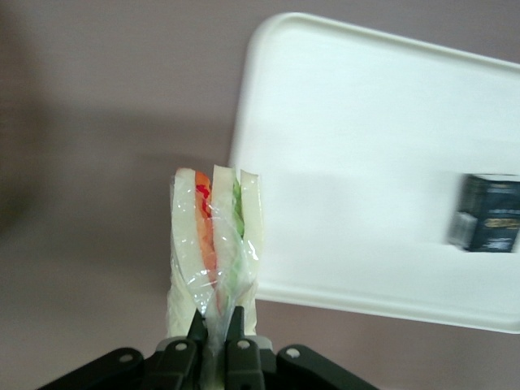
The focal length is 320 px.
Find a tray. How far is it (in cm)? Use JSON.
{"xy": [363, 125], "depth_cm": 28.8}
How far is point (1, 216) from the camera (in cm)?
30.0
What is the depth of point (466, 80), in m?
0.279
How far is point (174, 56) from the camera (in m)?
0.264
